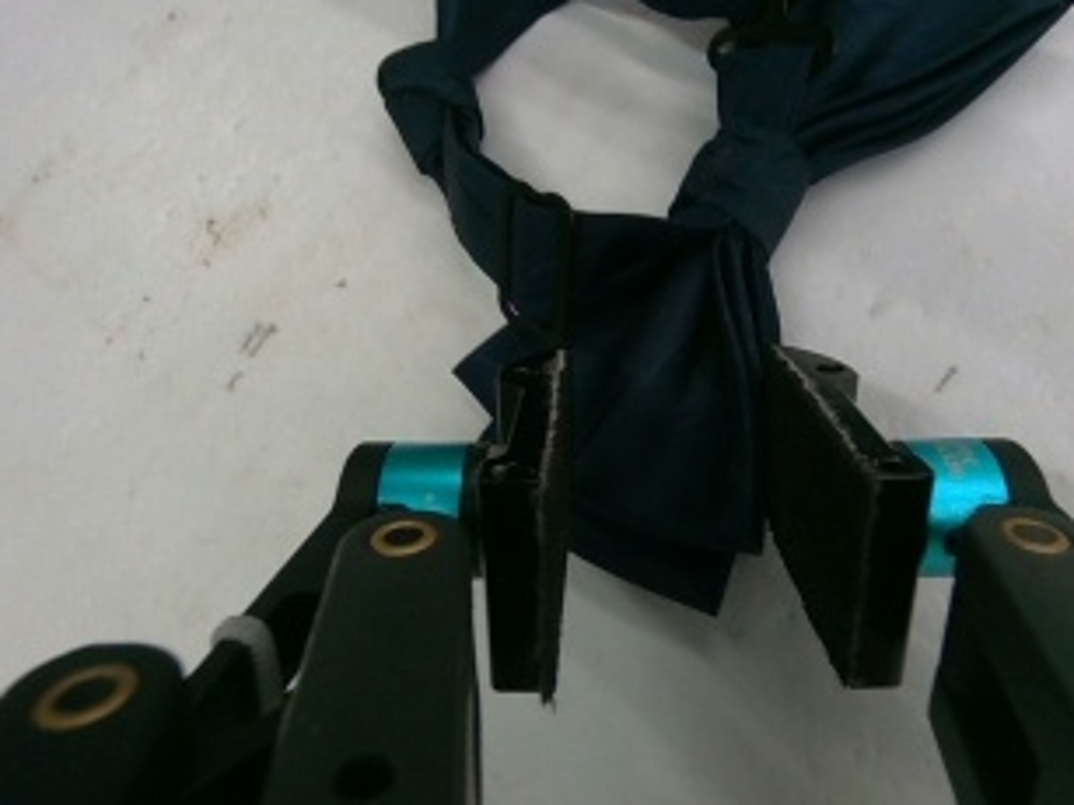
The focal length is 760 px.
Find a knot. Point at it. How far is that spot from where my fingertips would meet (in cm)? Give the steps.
Where the fingertips would meet: at (650, 428), depth ≈ 11.2 cm
Knot: at (743, 187), depth ≈ 10.0 cm
Forward = object depth - fingertip depth = 10.0 - 11.2 = -1.2 cm
Right of the fingertips ≈ 1.1 cm
Down from the fingertips ≈ -3.2 cm
Distance = √(forward² + right² + down²) = √((-1.2)² + 1.1² + (-3.2)²) = 3.6 cm
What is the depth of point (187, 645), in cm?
13.5
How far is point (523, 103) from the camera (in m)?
0.154
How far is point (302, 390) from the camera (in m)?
0.147
